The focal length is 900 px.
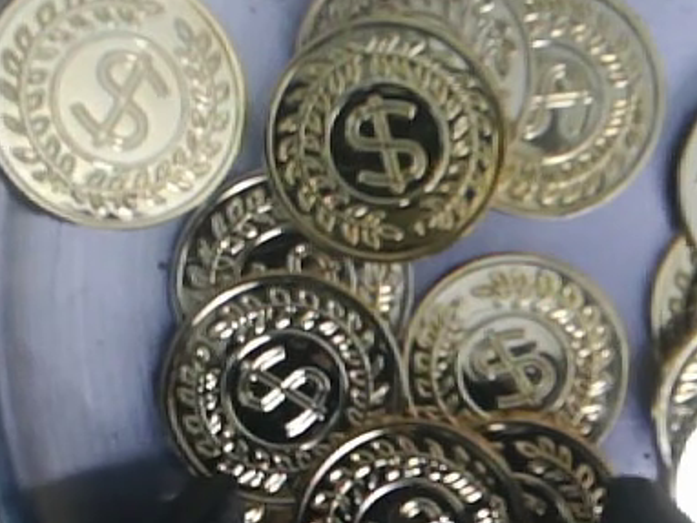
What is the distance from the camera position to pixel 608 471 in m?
0.124

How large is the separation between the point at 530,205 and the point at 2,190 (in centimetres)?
7.0

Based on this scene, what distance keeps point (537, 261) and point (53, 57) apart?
6.9cm

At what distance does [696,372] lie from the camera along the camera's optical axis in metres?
0.122

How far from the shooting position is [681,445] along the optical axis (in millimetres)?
123

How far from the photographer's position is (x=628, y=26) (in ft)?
0.409

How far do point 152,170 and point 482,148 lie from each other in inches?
1.74

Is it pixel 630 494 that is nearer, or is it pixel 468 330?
pixel 630 494

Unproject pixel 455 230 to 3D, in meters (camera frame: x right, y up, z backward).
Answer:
(0.015, 0.004, -0.124)

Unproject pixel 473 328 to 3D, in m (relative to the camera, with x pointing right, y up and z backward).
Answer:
(0.018, -0.010, -0.127)

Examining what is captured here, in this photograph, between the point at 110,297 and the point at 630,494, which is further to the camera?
the point at 110,297

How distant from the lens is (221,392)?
0.412 feet

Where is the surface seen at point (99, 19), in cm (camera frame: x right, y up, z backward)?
(-3.1, 3.1, -11.8)

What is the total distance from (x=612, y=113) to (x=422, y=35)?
0.095ft

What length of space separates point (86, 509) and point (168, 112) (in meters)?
0.056

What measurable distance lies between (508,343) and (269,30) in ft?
0.180

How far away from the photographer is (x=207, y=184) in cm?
12.5

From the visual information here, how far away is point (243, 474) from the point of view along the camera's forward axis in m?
0.126

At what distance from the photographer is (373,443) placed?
0.124 meters

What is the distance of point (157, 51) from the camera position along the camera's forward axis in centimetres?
12.0
